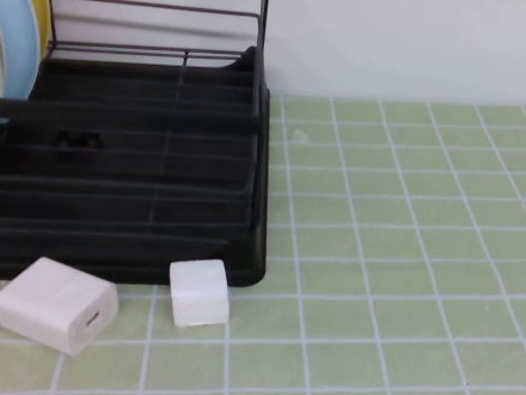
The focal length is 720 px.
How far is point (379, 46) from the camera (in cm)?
70.4
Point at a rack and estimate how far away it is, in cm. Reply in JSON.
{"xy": [127, 170], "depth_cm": 55.6}
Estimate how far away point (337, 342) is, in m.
0.47
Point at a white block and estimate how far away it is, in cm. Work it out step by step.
Position in the image: (55, 304)
Endpoints: (7, 286), (107, 325)
Size in pixels = sqrt((107 - 7)**2 + (325 - 286)**2) = 107 px
Actual size ~ 6.2 cm
Distance = focal length * actual size / size in pixels = 720 * 6.2 / 107 = 41.7 cm
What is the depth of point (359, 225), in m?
0.56
